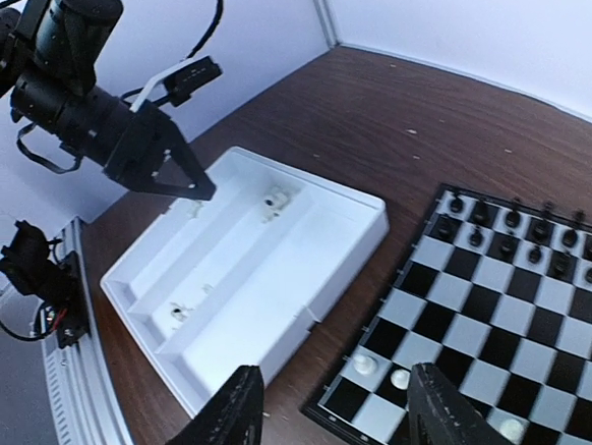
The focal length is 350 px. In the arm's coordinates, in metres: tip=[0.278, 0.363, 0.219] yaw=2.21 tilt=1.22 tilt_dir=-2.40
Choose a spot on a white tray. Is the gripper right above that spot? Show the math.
White tray: pixel (251, 264)
Where the gripper would land: (404, 437)
Gap right in the image ≈ -0.147 m
Gap up in the image ≈ 0.191 m
Image right, in the arm's axes = (cos(yaw), sin(yaw)) = (cos(2.21), sin(2.21)) = (-0.597, 0.803)
Image up, in the arm's axes = (-sin(yaw), cos(yaw)) = (-0.803, -0.597)
Move = gap right · image right + gap up · image up = -0.147 · (-0.597, 0.803) + 0.191 · (-0.803, -0.597) = (-0.066, -0.232) m
New position = tip + move = (0.278, 0.363) + (-0.066, -0.232) = (0.212, 0.131) m
Length of the move = √((-0.066)² + (-0.232)²) = 0.241 m
Lined up (within 0.02 m)? 0.241 ≥ 0.02, so no
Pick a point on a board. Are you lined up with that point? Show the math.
Board: pixel (545, 347)
Where the gripper would land: (404, 437)
Gap right in the image ≈ 0.127 m
Gap up in the image ≈ 0.049 m
Image right, in the arm's axes = (cos(yaw), sin(yaw)) = (cos(2.21), sin(2.21)) = (-0.597, 0.803)
Image up, in the arm's axes = (-sin(yaw), cos(yaw)) = (-0.803, -0.597)
Move = gap right · image right + gap up · image up = 0.127 · (-0.597, 0.803) + 0.049 · (-0.803, -0.597) = (-0.115, 0.073) m
New position = tip + move = (0.278, 0.363) + (-0.115, 0.073) = (0.163, 0.436) m
Length of the move = √((-0.115)² + 0.073²) = 0.136 m
Lined up (within 0.02 m)? 0.136 ≥ 0.02, so no
